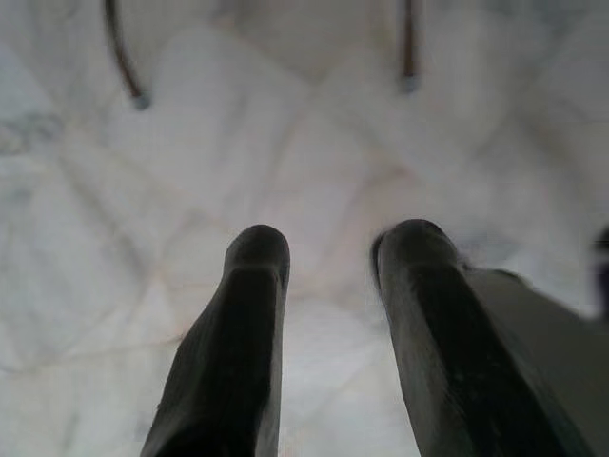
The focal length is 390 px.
The estimated depth of point (25, 435) from the camera is 77.9 centimetres.
The estimated depth of point (312, 345) from the camera is 62.2 centimetres.
The estimated depth of point (68, 431) from the camera is 75.3 centimetres.
The estimated depth of point (100, 324) from the camera is 70.5 centimetres.
The estimated depth of point (401, 79) from the camera is 55.8 centimetres.
The estimated depth of point (116, 395) from the camera is 71.6 centimetres.
The range from the camera to point (257, 214) is 62.5 centimetres.
